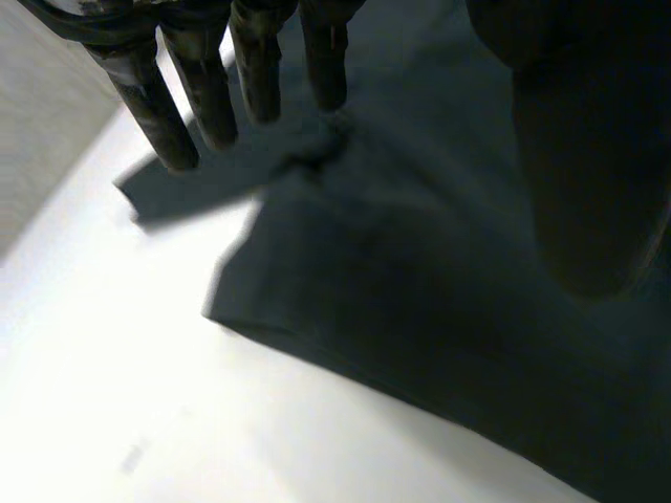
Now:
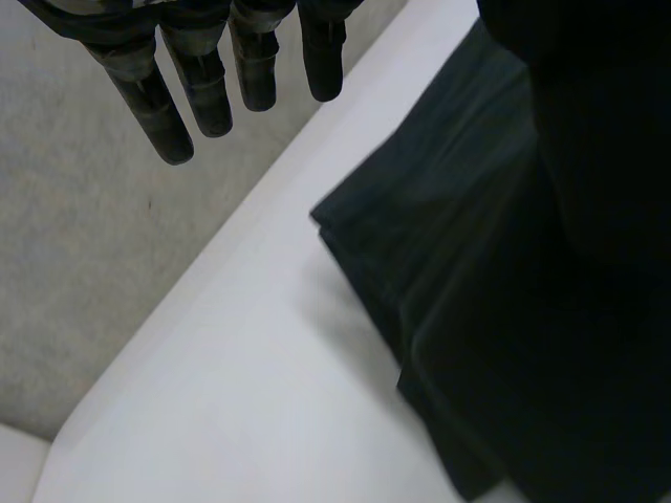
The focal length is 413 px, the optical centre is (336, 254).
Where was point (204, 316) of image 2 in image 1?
[60, 260]
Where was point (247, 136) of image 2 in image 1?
[80, 96]
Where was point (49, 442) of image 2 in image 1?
out of view
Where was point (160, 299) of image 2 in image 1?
[7, 250]
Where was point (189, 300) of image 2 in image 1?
[41, 248]
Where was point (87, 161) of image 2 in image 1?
out of view
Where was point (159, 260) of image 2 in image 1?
[0, 214]
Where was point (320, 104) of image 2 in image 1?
hidden
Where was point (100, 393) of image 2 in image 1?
out of view
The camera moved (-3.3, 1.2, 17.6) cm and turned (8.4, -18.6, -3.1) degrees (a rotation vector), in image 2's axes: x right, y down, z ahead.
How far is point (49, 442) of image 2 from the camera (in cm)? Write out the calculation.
Same point in image 1: out of view, so can't triangulate
Depth ~ 58.0 cm
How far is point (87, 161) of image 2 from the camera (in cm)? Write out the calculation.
Same point in image 1: out of view, so can't triangulate
Depth ~ 54.7 cm
